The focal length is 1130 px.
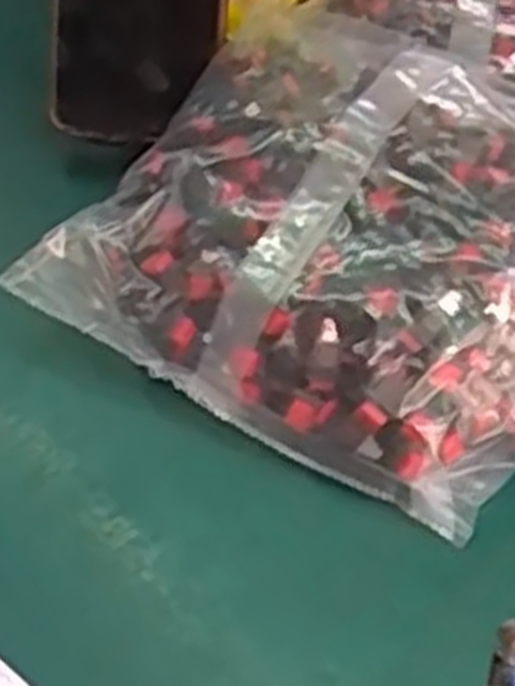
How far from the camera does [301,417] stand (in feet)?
1.319

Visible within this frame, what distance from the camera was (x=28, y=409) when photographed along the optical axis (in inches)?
16.59

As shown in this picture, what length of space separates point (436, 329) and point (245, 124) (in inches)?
4.39

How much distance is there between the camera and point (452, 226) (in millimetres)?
405

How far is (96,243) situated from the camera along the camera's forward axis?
17.18 inches

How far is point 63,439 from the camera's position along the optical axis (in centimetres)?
41.3

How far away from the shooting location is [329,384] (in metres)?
0.408

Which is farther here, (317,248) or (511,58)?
(511,58)

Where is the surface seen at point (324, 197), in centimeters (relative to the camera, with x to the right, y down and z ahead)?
(2.4, -5.3, 40.9)

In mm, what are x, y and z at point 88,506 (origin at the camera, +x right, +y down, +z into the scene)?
(-59, 57, 397)

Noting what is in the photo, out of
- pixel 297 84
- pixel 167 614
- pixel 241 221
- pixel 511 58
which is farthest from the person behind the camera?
pixel 511 58

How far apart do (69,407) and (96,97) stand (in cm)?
15.0

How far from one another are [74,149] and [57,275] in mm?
106

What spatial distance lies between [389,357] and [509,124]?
123mm

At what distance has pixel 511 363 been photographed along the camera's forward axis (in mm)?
398

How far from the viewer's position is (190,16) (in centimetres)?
47.6

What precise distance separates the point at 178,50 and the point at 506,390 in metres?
0.205

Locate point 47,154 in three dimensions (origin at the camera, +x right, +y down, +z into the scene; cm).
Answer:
(-9.8, -8.8, 52.0)

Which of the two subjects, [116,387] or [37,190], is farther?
[37,190]

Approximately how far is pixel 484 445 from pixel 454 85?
0.140 metres

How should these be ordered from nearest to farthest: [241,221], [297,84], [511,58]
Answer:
[241,221] < [297,84] < [511,58]

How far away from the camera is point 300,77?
1.482ft

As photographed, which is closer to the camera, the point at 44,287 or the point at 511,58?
the point at 44,287
